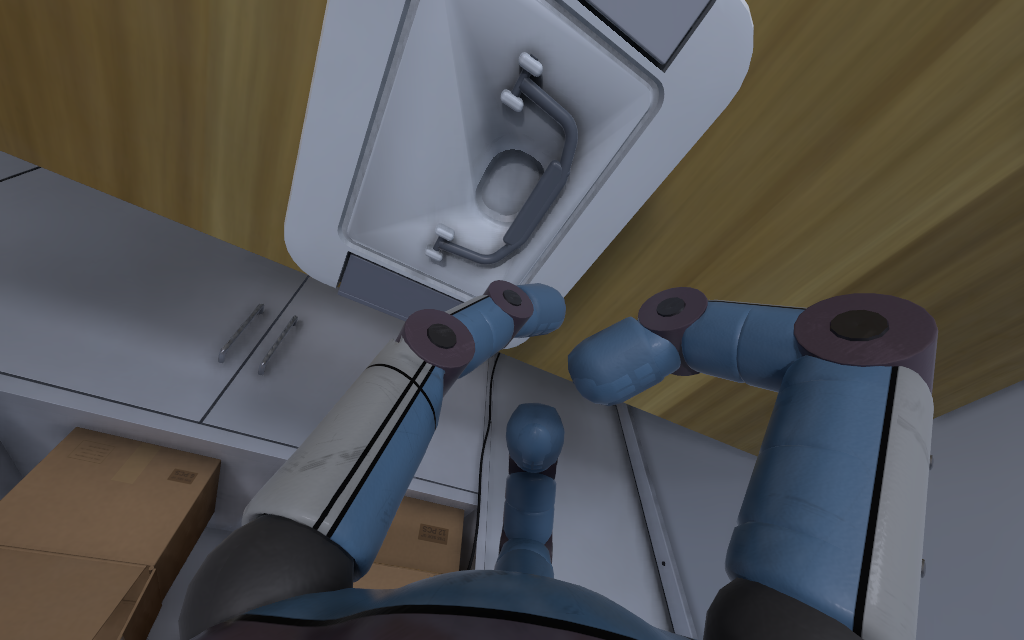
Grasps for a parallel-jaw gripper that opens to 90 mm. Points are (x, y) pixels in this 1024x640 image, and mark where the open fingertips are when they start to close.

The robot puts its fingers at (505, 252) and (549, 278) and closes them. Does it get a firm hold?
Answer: No

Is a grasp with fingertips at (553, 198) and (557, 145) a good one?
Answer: No

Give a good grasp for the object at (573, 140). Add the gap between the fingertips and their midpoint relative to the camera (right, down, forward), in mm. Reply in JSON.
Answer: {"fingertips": [[507, 189], [560, 219]], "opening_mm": 35, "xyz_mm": [13, -64, 204]}

